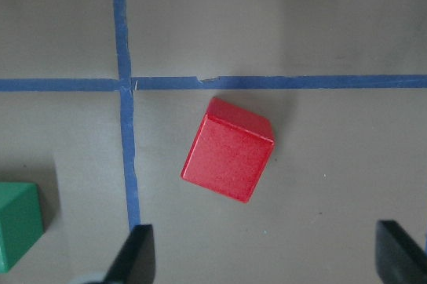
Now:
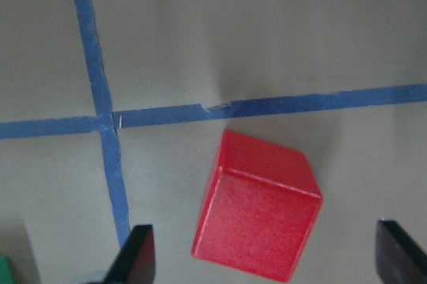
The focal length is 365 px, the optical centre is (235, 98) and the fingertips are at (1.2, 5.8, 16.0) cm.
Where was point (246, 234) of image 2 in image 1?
[220, 164]
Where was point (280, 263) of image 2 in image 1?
[242, 187]
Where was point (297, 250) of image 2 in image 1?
[254, 179]
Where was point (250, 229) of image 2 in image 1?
[223, 160]
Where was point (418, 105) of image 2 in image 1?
[354, 90]
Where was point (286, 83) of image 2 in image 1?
[260, 66]
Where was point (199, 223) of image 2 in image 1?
[188, 154]
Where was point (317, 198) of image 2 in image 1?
[270, 142]
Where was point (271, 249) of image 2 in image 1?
[236, 176]
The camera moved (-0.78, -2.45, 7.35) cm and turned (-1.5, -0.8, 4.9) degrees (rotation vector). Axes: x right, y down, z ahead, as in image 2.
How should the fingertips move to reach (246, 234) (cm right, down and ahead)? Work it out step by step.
Same point in image 1: (220, 164)
Lens distortion: small
With the camera's turn undone = (220, 164) rotated by (1.5, 0.8, -4.9) degrees = (230, 155)
Disparity in y = 155 − 234 = -79 px
Pixels from centre = 155 − 98 = 57 px
Depth = (focal length × move down − pixels from centre × move ahead) / disparity = (365 × (-2.45) − 57 × 7.35) / (-79) = (-894.25 − 418.95) / (-79) = -1313.2 / (-79) = 16.6 cm
Right of the camera = (x − centre x) × depth / focal length = (246 − 235) × 16.6 / 365 = 0.5 cm
Down from the camera = (y − centre y) × depth / focal length = (234 − 98) × 16.6 / 365 = 6.2 cm
From the fingertips = (right, down, depth) − fingertips = (0.5, 6.2, 16.6) − (1.2, 5.8, 16.0) = (-0.7, 0.4, 0.6) cm
Would closing now pinch that exact spot? maybe
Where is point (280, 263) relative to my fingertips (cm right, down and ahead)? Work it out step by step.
Same point in image 1: (242, 187)
Lens distortion: small
With the camera's turn undone = (242, 187) rotated by (1.5, 0.8, -4.9) degrees = (254, 176)
Disparity in y = 176 − 263 = -87 px
Pixels from centre = 176 − 98 = 78 px
Depth = (focal length × move down − pixels from centre × move ahead) / disparity = (365 × (-2.45) − 78 × 7.35) / (-87) = (-894.25 − 573.3) / (-87) = -1467.55 / (-87) = 16.9 cm
Right of the camera = (x − centre x) × depth / focal length = (280 − 235) × 16.9 / 365 = 2.1 cm
Down from the camera = (y − centre y) × depth / focal length = (263 − 98) × 16.9 / 365 = 7.6 cm
From the fingertips = (right, down, depth) − fingertips = (2.1, 7.6, 16.9) − (1.2, 5.8, 16.0) = (0.9, 1.8, 0.9) cm
Would closing now pinch that exact spot? no
